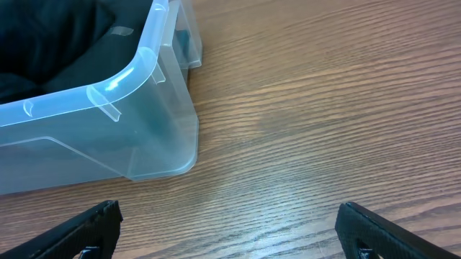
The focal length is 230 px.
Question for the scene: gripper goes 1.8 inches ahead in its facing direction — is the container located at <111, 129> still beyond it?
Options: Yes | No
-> Yes
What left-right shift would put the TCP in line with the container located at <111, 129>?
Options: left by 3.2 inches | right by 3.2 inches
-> left by 3.2 inches
